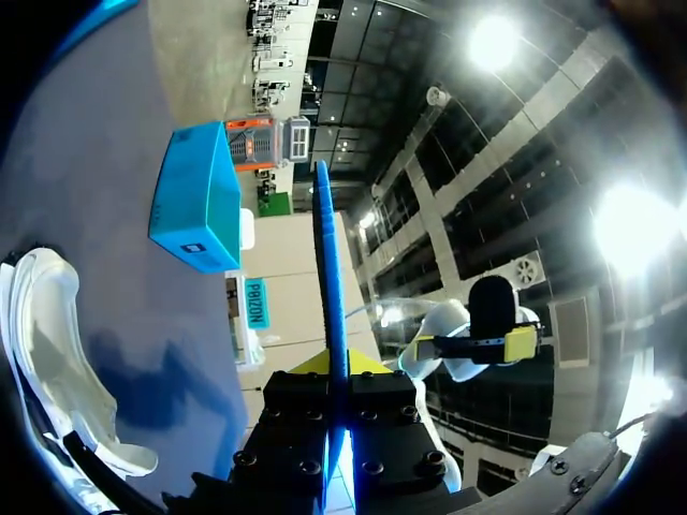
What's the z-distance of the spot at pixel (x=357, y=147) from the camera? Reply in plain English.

The spot at pixel (x=357, y=147) sits about 27.7 ft away.

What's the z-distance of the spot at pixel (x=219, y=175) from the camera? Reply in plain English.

The spot at pixel (x=219, y=175) sits about 2.1 ft away.

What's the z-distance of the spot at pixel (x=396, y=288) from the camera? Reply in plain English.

The spot at pixel (x=396, y=288) sits about 27.4 ft away.

